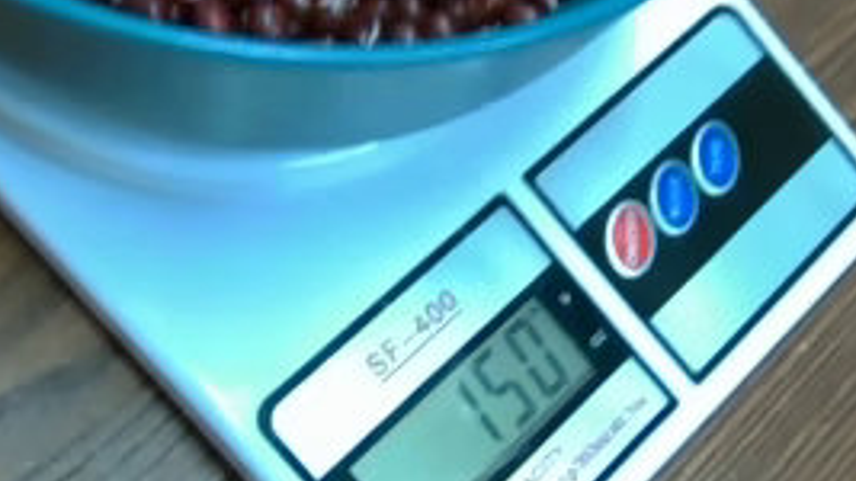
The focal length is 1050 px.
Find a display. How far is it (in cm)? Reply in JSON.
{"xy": [495, 399], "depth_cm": 20.3}
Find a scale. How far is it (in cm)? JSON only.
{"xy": [447, 338], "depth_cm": 20.0}
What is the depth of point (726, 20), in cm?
22.9
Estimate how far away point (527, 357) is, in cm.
20.6
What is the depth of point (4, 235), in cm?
20.9
